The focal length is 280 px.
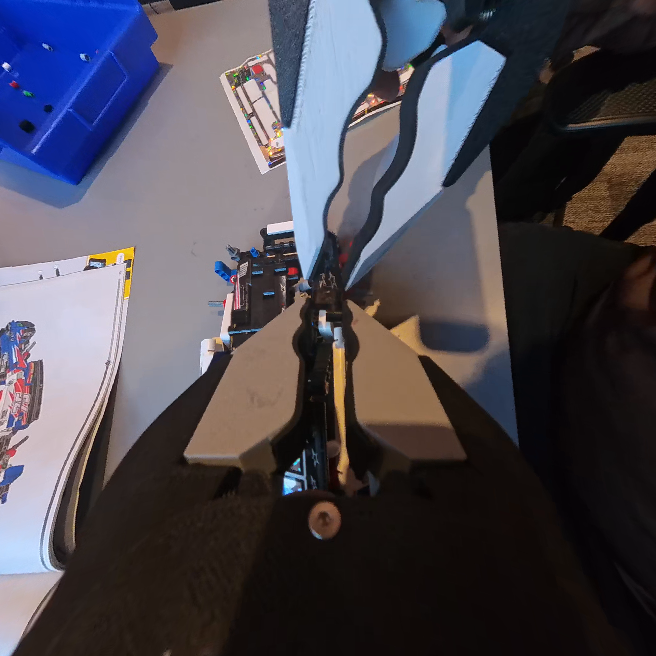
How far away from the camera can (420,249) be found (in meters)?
0.224

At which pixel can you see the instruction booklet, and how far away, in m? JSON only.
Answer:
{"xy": [53, 355], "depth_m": 0.255}

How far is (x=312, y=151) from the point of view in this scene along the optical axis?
0.104 metres

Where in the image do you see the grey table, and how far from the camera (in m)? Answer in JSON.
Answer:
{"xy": [170, 213], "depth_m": 0.279}

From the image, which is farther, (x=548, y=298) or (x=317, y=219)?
(x=548, y=298)

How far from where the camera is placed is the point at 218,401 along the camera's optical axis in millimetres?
78

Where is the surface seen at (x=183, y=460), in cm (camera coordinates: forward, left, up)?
(6.4, 3.3, -3.0)

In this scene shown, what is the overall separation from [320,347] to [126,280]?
0.755 feet

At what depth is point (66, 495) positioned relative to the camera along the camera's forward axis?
0.197 m

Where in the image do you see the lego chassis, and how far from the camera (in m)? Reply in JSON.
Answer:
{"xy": [259, 294], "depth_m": 0.180}

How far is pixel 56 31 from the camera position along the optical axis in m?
0.363

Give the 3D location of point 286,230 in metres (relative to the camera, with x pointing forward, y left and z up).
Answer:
(0.218, 0.033, 0.077)

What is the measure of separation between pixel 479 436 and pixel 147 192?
0.363 metres

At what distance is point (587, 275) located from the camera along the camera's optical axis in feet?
0.927

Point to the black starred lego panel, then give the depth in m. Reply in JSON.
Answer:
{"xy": [328, 284], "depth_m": 0.138}

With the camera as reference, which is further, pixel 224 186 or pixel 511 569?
pixel 224 186

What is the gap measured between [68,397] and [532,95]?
839mm

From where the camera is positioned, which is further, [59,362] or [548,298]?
[548,298]

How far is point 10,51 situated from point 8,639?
0.682 metres

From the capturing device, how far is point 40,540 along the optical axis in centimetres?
17.9

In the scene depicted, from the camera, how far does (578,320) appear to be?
26.6 centimetres
